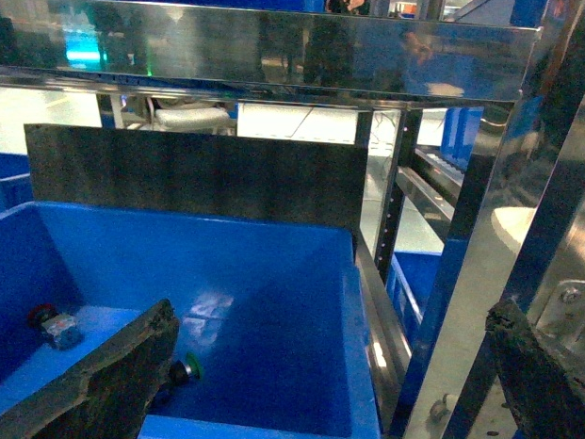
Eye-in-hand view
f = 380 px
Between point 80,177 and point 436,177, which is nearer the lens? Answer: Point 80,177
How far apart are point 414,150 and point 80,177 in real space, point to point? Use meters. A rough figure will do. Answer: 0.70 m
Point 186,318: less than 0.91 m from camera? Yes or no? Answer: Yes
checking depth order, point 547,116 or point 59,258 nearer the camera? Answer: Point 547,116
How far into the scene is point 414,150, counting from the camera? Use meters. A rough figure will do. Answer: 0.90 m
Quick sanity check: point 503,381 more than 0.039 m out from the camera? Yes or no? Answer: Yes
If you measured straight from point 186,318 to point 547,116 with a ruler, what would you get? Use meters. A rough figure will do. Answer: 0.52 m
